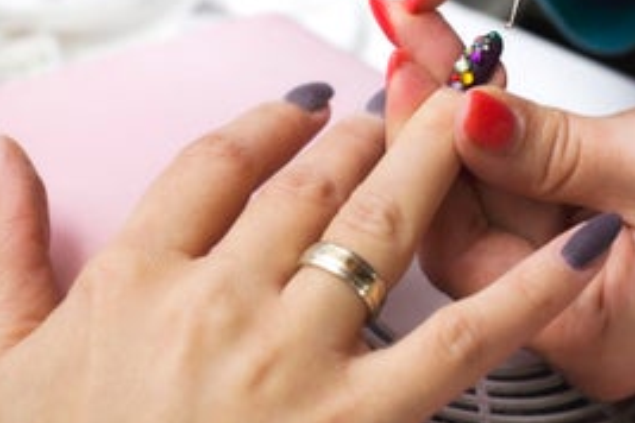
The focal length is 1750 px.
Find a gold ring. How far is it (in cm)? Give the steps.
Pixel: (348, 272)
Edge pixels: (312, 245), (384, 298)
Span in the image = sqrt((384 - 312)^2 + (298 - 245)^2) = 89 px
Real span: about 2.0 cm
Depth = focal length * real span / span in the image = 1750 * 2.0 / 89 = 39.3 cm
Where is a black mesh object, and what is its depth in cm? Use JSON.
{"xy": [541, 407], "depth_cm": 44.3}
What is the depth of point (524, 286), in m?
0.400
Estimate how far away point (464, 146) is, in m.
0.417
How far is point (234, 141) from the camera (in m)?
0.444
